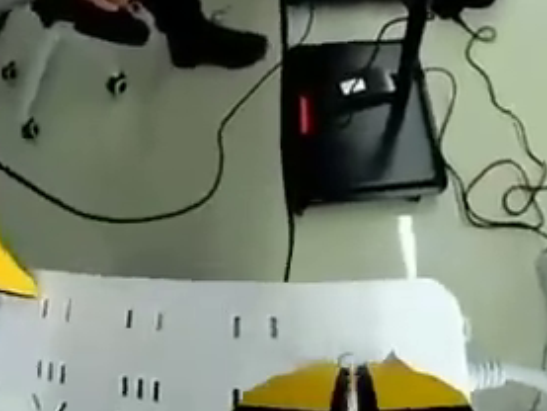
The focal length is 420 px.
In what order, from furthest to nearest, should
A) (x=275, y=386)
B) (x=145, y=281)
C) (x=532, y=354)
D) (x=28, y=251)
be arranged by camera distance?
(x=28, y=251)
(x=532, y=354)
(x=145, y=281)
(x=275, y=386)

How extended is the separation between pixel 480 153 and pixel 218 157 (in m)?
0.664

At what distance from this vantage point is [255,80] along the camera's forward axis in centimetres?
111.9

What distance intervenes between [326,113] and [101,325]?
34.76 inches

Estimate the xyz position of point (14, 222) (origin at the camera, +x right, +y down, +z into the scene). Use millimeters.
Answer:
(-800, 65, 1098)

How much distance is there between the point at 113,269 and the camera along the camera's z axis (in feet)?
3.277

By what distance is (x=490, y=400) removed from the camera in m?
0.738

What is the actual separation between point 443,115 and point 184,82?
28.67 inches

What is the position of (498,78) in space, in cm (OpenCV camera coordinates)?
(62.3, -35.7, 100.3)

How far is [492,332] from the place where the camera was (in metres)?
0.788

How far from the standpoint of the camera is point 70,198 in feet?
3.550

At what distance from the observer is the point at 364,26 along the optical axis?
3.743 feet

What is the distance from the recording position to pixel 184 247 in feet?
3.237

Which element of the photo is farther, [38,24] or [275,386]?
[38,24]

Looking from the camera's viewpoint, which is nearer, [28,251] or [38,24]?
[28,251]

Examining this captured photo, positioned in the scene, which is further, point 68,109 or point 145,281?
point 68,109

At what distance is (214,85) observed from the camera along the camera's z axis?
1132mm

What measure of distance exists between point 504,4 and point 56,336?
1451 millimetres

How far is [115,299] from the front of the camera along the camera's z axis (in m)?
0.149

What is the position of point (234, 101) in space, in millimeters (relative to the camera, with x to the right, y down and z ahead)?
(-112, -278, 1104)

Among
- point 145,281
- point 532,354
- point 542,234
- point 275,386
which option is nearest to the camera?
point 275,386

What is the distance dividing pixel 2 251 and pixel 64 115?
48.94 inches

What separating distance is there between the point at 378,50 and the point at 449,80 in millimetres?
221
